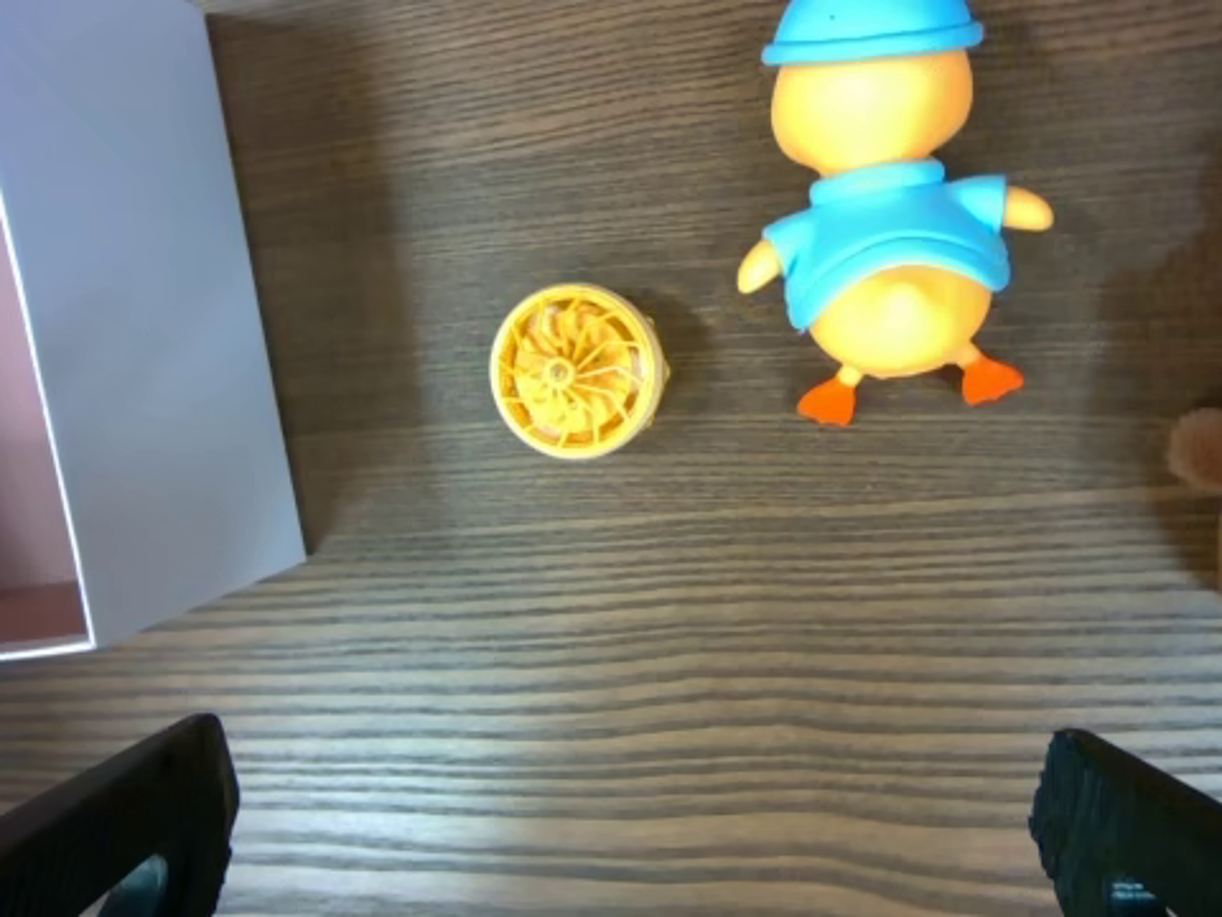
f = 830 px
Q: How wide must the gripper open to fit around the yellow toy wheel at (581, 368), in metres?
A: 0.051 metres
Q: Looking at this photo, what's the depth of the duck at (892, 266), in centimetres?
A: 19.7 centimetres
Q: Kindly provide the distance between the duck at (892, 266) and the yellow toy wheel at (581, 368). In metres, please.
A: 0.091 metres
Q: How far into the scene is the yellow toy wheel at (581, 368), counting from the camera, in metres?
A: 0.241 metres
